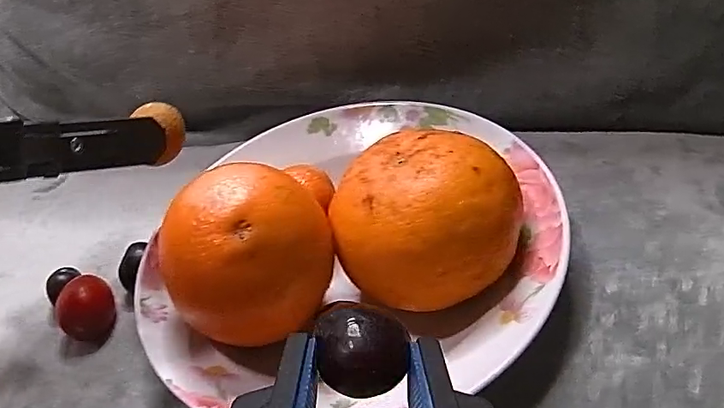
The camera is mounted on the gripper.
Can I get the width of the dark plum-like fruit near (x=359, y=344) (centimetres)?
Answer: Close to 2.1 cm.
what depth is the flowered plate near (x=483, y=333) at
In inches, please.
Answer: Close to 6.8 in.
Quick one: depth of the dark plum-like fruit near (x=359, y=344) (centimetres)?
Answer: About 11.4 cm from the camera.
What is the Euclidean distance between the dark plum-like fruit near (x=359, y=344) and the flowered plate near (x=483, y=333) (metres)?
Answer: roughly 0.074 m
